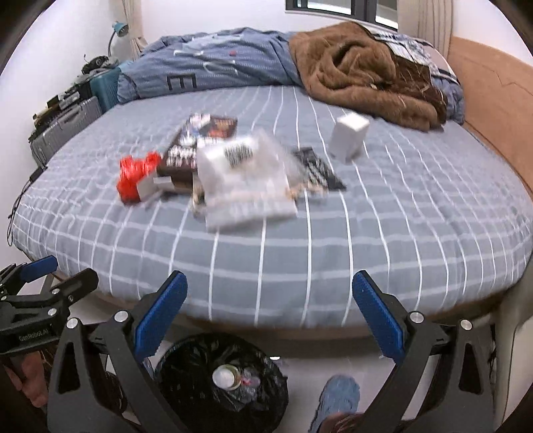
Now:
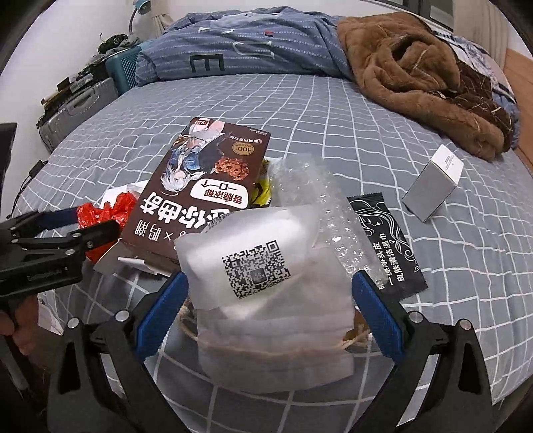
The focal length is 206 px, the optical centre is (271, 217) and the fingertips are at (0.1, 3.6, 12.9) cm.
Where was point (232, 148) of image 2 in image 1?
[217, 126]
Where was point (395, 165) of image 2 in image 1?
[324, 134]
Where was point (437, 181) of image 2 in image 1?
[344, 131]
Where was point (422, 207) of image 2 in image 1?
[340, 151]
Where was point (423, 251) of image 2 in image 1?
[343, 174]
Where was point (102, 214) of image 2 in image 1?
[137, 165]
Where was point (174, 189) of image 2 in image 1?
[187, 144]
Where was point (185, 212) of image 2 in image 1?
[195, 152]
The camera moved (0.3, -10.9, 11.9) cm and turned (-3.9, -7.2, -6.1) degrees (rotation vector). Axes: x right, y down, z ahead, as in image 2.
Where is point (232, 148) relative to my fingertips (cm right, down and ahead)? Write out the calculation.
In image 1: (217, 126)
Lens distortion: too large to triangulate
Depth ~ 17.6 cm
Right of the camera ~ -3.5 cm
Down from the camera ~ -6.2 cm
From the fingertips = (right, down, depth) - fingertips = (-3.5, -6.2, 17.6) - (0.1, 3.6, 12.9) = (-3.6, -9.8, 4.7) cm
Would closing now pinch that exact spot? no
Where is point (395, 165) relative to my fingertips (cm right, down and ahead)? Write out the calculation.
In image 1: (324, 134)
Lens distortion: noticeable, but triangulation still works here
With the camera's turn undone = (324, 134) rotated by (3.9, 7.2, 6.1) degrees = (365, 121)
Disparity in y = 121 - 165 = -44 px
Pixels from centre = 121 - 217 = -96 px
Depth = (focal length * move down - pixels from centre * move ahead) / disparity = (206 * (-10.9) - (-96) * 11.9) / (-44) = (-2245.4 - (-1142.4)) / (-44) = -1103 / (-44) = 25.1 cm
Right of the camera ~ 17.8 cm
Down from the camera ~ -7.6 cm
From the fingertips = (right, down, depth) - fingertips = (17.8, -7.6, 25.1) - (0.1, 3.6, 12.9) = (17.7, -11.2, 12.2) cm
Would closing now pinch that exact spot? no
